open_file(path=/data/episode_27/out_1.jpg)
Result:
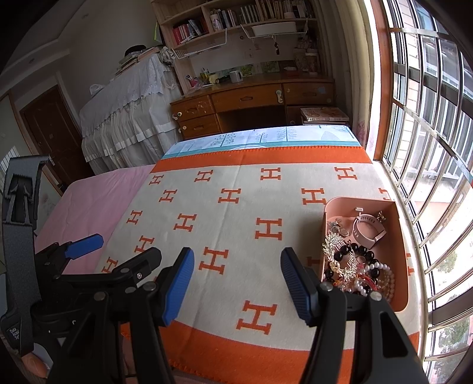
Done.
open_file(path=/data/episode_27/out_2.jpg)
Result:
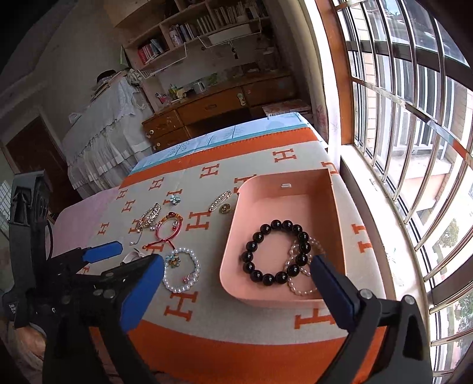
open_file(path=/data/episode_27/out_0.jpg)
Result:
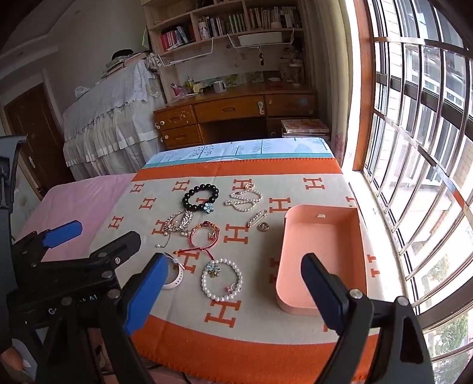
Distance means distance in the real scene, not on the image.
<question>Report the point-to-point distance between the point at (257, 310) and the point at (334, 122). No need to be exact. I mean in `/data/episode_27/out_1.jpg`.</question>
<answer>938 millimetres</answer>
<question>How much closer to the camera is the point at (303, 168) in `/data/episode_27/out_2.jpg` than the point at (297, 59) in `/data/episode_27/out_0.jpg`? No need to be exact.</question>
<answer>858 millimetres</answer>
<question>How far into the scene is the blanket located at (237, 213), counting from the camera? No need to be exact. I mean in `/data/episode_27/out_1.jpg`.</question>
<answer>348 millimetres</answer>
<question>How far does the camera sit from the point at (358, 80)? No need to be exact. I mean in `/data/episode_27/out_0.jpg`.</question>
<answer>542 millimetres</answer>
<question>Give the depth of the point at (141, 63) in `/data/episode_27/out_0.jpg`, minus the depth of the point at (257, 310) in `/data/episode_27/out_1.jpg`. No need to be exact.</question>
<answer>916 millimetres</answer>
